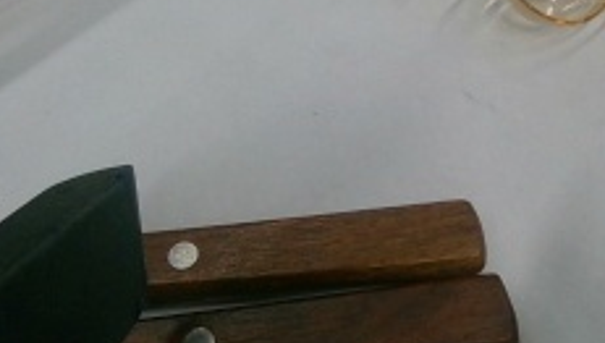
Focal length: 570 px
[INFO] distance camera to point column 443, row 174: 13.8 cm
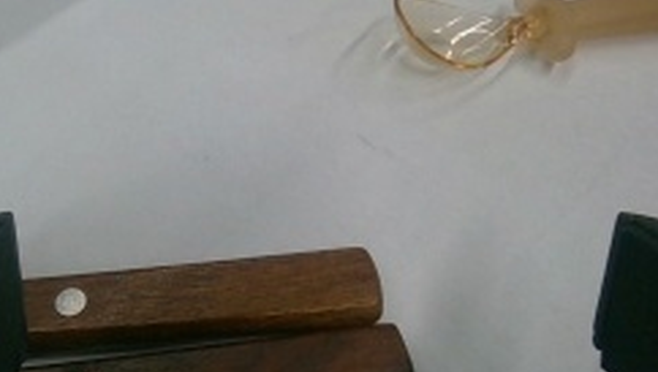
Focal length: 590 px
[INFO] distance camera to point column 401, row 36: 18.7 cm
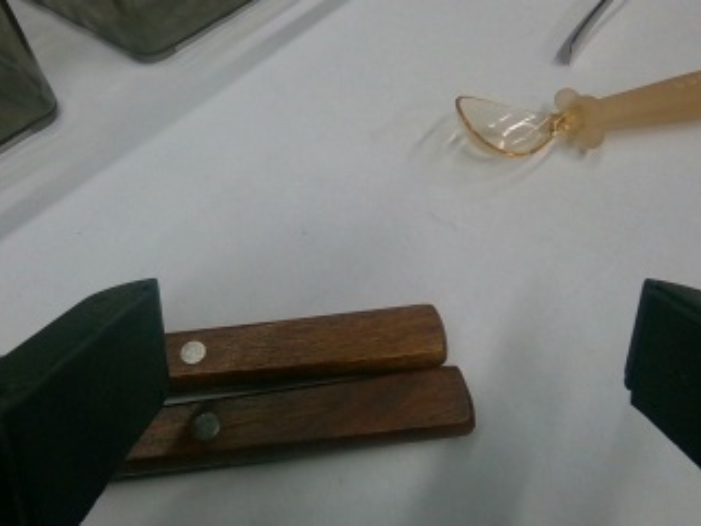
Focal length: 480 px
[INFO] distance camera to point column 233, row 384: 11.4 cm
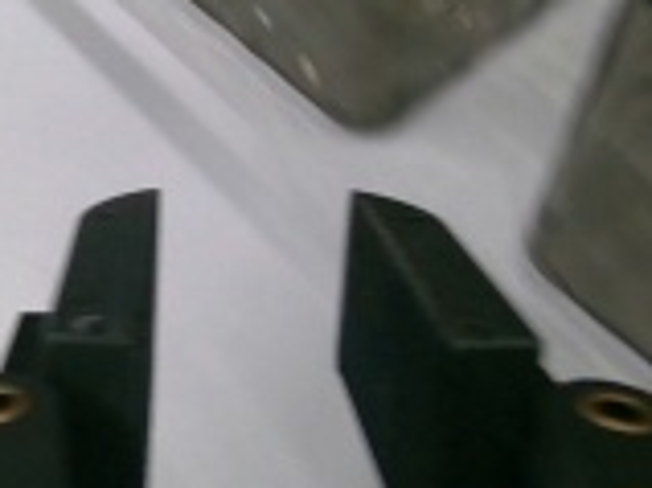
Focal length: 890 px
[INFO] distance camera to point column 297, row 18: 19.1 cm
